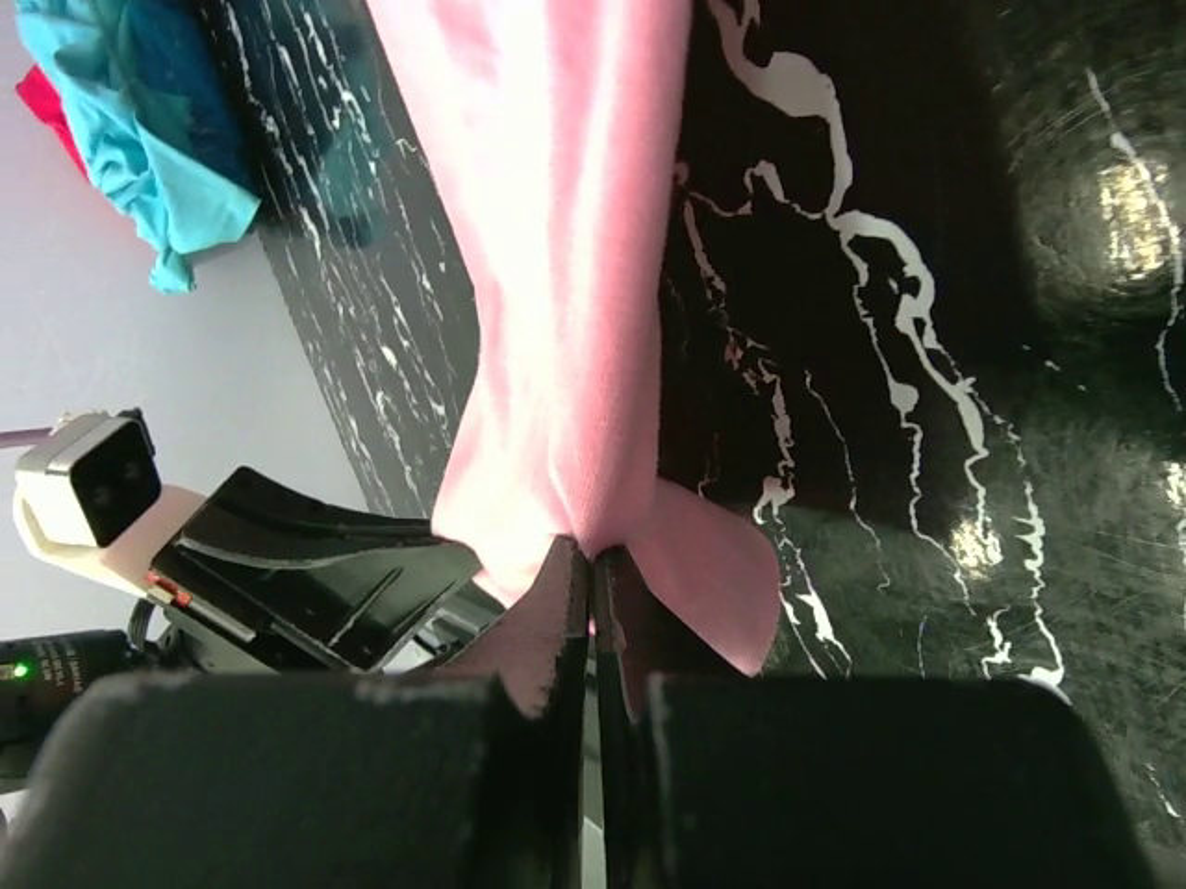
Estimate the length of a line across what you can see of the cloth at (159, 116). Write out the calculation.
Actual size ≈ 11.2 cm
Edge pixels: (82, 155), (210, 92)
Apparent size = √((210 - 82)² + (155 - 92)²) = 143 px
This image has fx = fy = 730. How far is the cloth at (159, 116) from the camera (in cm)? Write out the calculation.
Distance from the camera = focal length × actual size / apparent size = 730 × 11.2 / 143 = 57.2 cm
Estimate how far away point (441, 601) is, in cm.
30.1
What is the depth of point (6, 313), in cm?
69.5
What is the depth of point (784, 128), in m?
0.157
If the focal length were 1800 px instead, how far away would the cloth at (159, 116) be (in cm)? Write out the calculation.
Distance from the camera = focal length × actual size / apparent size = 1800 × 11.2 / 143 = 141.0 cm
